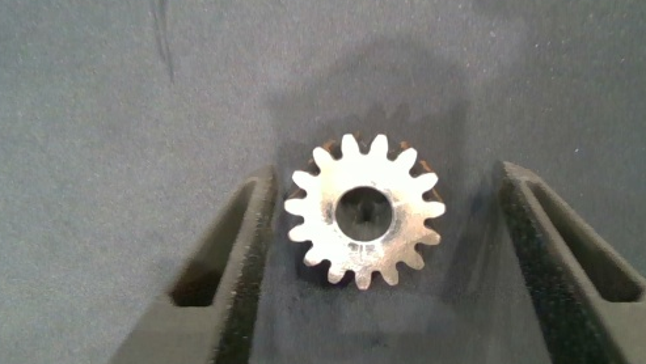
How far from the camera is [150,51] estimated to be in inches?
5.34

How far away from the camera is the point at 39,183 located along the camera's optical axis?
5.87 inches

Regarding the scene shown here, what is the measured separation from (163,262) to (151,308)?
0.247ft

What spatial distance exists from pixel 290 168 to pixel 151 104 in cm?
4.9

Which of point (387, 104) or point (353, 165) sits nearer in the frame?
point (353, 165)

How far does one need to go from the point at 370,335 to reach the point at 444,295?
0.096 feet

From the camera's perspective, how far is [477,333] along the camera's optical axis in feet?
0.453

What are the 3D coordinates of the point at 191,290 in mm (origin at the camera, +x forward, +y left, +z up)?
(86, 26, -22)

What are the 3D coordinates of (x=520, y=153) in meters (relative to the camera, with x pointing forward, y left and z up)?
(0.126, -0.060, 0.009)

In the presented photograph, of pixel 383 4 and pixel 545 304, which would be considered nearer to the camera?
pixel 545 304

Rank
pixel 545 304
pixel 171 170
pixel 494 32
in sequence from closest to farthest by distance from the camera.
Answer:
pixel 545 304
pixel 494 32
pixel 171 170

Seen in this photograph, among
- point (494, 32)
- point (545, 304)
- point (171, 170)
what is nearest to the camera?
point (545, 304)

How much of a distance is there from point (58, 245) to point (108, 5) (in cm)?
8.3

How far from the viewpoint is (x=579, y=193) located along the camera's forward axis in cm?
12.5

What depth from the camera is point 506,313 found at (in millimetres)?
136

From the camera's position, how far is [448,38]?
0.123 metres

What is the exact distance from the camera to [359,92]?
12.9 cm

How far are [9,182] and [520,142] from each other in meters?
0.169

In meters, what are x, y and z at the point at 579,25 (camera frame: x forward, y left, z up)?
(0.118, -0.073, 0.045)

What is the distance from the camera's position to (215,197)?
0.465ft

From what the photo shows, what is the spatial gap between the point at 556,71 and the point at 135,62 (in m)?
0.127

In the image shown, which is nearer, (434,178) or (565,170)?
(434,178)

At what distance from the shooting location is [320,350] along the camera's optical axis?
0.481 ft
